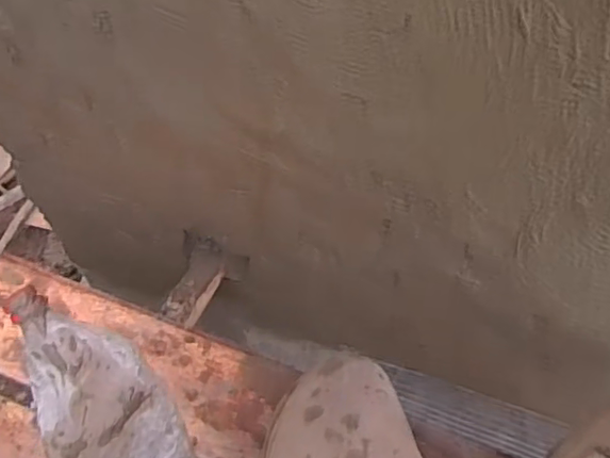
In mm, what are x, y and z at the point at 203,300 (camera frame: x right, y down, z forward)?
(-177, 126, 1099)

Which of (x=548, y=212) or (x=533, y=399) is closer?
(x=548, y=212)

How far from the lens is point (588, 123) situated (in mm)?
572

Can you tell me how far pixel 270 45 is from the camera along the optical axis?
0.625m

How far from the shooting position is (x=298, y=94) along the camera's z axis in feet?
2.192

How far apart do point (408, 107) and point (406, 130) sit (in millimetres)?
35

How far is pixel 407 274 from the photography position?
92.1 cm

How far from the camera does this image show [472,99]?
0.600 meters

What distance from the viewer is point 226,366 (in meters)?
0.920

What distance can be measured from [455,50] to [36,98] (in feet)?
1.889

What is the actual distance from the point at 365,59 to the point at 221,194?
375mm

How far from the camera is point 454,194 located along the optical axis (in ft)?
2.369

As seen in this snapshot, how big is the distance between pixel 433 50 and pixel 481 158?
14.2 centimetres

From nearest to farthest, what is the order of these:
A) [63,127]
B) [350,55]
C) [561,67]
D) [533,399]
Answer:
[561,67], [350,55], [63,127], [533,399]

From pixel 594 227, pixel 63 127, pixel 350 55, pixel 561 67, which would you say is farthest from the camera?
pixel 63 127

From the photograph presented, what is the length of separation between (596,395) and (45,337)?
84.3 centimetres

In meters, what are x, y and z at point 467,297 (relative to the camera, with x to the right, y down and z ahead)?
(0.230, 0.098, 0.912)

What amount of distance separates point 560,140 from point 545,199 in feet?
0.307

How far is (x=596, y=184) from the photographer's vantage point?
0.631 meters

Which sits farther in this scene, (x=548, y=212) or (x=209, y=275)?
(x=209, y=275)

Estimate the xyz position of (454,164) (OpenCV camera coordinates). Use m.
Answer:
(0.156, -0.067, 0.684)

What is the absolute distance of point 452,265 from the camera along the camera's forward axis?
2.810ft

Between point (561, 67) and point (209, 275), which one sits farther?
point (209, 275)
